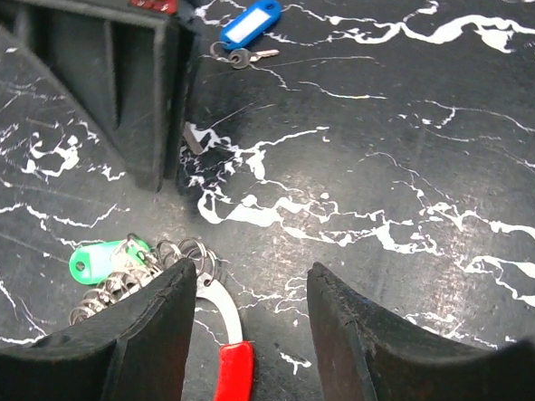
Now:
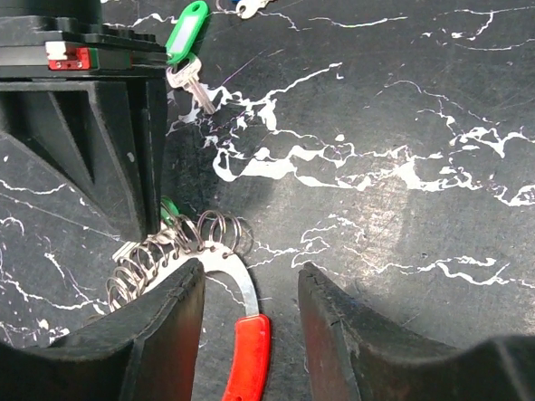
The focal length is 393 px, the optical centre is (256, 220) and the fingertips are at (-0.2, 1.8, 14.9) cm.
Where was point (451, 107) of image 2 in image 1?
[421, 182]
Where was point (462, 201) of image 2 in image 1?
[428, 264]
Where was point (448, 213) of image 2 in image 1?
[417, 273]
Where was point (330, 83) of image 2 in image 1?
[317, 144]
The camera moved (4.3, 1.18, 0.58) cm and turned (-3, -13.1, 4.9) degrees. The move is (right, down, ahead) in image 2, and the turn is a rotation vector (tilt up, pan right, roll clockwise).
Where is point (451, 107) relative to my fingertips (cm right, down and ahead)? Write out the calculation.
Match in image 1: (421, 182)
Lens distortion: small
Corrected for the turn = (421, 182) rotated by (3, 13.1, -4.9) degrees = (536, 134)
Disparity in x = 536 - 451 = 85 px
Pixels from centre = 536 - 256 = 280 px
Depth = (focal length * move right - pixels from centre * move ahead) / disparity = (393 * 4.3 - 280 * 0.58) / 85 = (1689.9 - 162.4) / 85 = 1527.5 / 85 = 18.0 cm
Right of the camera = (x - centre x) * depth / focal length = (451 - 256) * 18.0 / 393 = 8.9 cm
Down from the camera = (y - centre y) * depth / focal length = (107 - 220) * 18.0 / 393 = -5.2 cm
From the fingertips = (right, down, depth) - fingertips = (8.9, -5.2, 18.0) - (-0.2, 1.8, 14.9) = (9.1, -7.0, 3.1) cm
Between the fingers? no
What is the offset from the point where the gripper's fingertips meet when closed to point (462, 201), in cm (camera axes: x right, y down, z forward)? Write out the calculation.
Match in image 1: (428, 264)
Lens distortion: small
Corrected for the turn = (428, 264) rotated by (3, 13.1, -4.9) degrees = (551, 227)
Disparity in x = 551 - 462 = 89 px
Pixels from centre = 551 - 256 = 295 px
Depth = (focal length * move right - pixels from centre * move ahead) / disparity = (393 * 4.3 - 295 * 0.58) / 89 = (1689.9 - 171.1) / 89 = 1518.8 / 89 = 17.1 cm
Right of the camera = (x - centre x) * depth / focal length = (462 - 256) * 17.1 / 393 = 9.0 cm
Down from the camera = (y - centre y) * depth / focal length = (201 - 220) * 17.1 / 393 = -0.8 cm
From the fingertips = (right, down, depth) - fingertips = (9.0, -0.8, 17.1) - (-0.2, 1.8, 14.9) = (9.2, -2.6, 2.2) cm
Between the fingers? no
